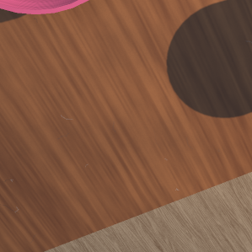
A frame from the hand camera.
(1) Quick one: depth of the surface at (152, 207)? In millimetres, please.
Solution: 411 mm
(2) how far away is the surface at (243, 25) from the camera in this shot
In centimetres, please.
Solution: 32 cm
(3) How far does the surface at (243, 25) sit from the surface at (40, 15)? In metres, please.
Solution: 0.15 m
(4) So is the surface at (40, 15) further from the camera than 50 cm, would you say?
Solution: No
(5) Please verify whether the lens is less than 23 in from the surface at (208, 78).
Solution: Yes
